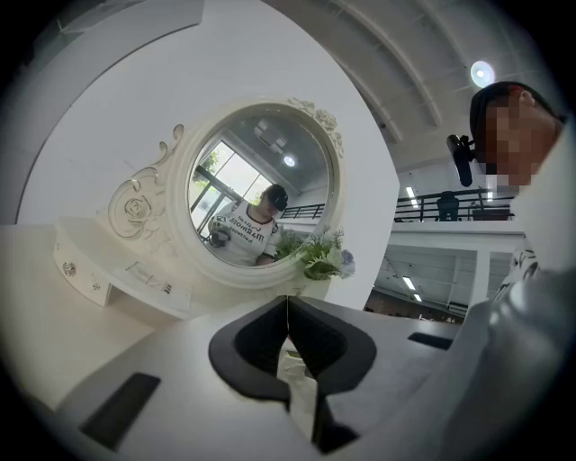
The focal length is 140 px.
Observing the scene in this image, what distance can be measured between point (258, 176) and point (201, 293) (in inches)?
14.57

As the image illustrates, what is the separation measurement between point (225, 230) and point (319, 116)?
0.522 meters

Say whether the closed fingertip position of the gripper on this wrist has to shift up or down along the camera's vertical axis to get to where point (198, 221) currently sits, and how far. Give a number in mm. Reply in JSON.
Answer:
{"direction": "up", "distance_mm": 75}

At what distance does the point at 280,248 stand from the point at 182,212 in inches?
11.45

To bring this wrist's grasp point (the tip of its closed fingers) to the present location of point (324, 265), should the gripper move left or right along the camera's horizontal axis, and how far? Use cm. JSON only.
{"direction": "right", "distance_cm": 8.4}

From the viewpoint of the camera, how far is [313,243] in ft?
1.181

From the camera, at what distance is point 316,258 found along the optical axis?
0.995 feet

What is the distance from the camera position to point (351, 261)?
0.306 m

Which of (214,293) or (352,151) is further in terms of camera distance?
(352,151)

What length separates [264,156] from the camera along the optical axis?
40.3 centimetres

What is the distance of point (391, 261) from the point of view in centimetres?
327.3

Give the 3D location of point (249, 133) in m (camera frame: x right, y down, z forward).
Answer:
(-0.117, -0.305, 0.368)

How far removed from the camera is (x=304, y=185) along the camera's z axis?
1.578ft

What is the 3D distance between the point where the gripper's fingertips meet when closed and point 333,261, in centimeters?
21.4

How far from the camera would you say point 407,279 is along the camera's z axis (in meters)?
3.359

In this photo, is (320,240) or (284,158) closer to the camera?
(320,240)

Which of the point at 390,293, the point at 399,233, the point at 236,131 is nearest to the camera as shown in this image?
the point at 236,131

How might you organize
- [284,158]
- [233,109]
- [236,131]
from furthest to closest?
[284,158]
[236,131]
[233,109]

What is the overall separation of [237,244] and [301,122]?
494 mm

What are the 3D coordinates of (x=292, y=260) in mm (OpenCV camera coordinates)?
(18, 94, 413)

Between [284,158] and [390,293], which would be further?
[390,293]

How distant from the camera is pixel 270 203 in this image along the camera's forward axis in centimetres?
42.1

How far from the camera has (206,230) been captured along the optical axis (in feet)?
1.067

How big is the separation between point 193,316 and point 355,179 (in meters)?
0.729

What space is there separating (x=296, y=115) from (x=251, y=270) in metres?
0.552

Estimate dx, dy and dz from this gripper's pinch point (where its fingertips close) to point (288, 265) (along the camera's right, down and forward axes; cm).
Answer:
(-0.4, 5.2, 29.2)

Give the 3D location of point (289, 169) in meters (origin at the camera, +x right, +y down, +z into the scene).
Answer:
(0.008, -0.212, 0.450)
